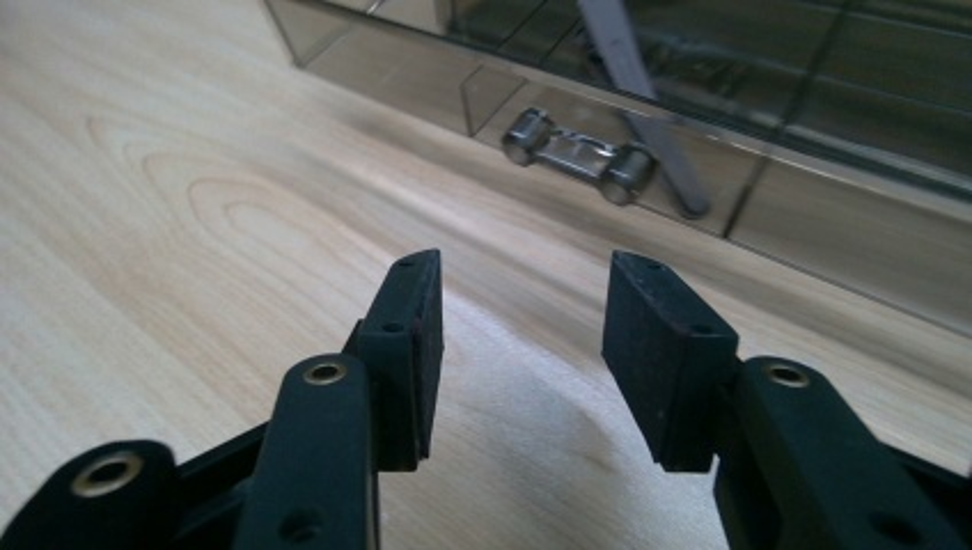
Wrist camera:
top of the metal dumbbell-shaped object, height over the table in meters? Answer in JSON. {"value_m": 0.047}
